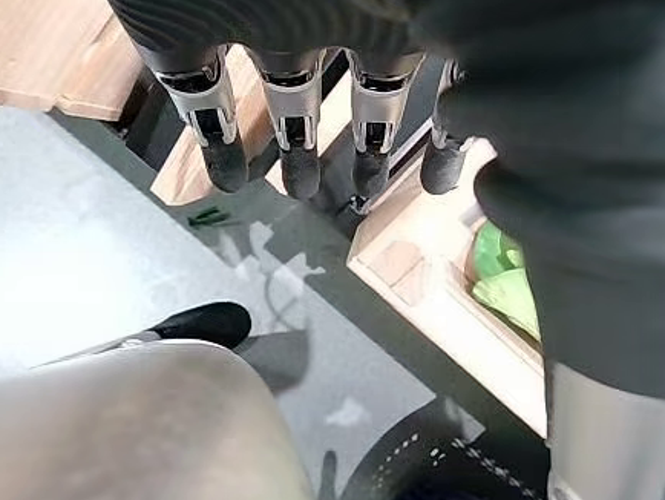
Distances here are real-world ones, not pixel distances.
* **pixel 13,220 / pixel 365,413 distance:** 54.3 cm
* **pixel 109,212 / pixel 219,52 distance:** 60.5 cm
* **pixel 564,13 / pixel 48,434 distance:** 14.9 cm
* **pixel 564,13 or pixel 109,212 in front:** Pixel 564,13
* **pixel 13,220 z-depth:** 63.1 cm
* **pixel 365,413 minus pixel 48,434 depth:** 56.2 cm
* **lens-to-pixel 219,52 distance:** 11.6 cm
